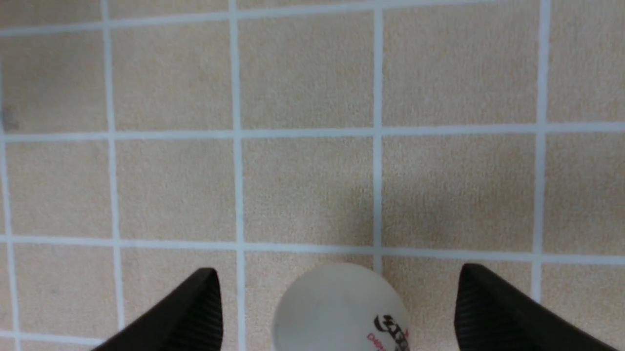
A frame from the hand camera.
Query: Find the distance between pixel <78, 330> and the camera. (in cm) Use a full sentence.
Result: Along the camera's viewing axis, pixel <78, 330> is 17.0cm out.
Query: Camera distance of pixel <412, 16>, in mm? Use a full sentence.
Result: Seen from the camera, pixel <412, 16> lies at a depth of 137mm.
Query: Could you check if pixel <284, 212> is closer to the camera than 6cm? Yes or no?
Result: No
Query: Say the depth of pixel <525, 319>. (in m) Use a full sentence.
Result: Pixel <525, 319> has a depth from the camera of 0.085m.
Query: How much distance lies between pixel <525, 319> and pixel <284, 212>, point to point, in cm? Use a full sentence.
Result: The distance from pixel <525, 319> to pixel <284, 212> is 8.4cm.
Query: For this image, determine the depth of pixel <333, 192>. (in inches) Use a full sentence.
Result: The estimated depth of pixel <333, 192> from the camera is 5.7in.
